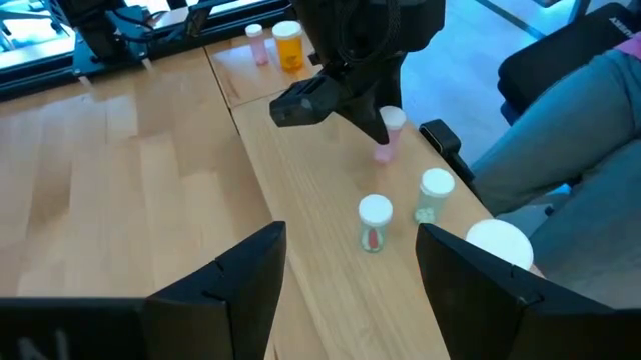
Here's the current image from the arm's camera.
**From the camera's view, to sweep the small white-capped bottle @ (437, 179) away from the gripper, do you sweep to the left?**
no

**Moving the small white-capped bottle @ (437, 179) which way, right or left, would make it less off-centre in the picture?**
left

